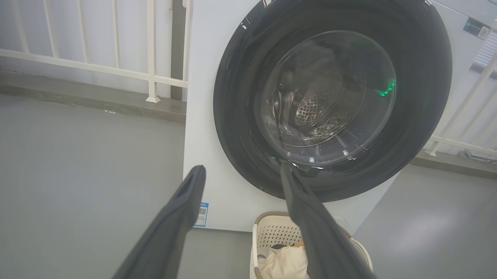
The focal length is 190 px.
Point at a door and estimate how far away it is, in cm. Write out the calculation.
Pixel: (240, 116)
Endpoints: (213, 101), (446, 101)
Span in pixels = 446 - 213 = 233 px
Real span ≈ 47.3 cm
Depth = focal length × real span / span in pixels = 190 × 47.3 / 233 = 38.6 cm
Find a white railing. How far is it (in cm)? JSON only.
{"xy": [116, 71], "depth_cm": 116.5}
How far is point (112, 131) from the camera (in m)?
1.001
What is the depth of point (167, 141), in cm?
102.7
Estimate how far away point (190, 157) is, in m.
0.463
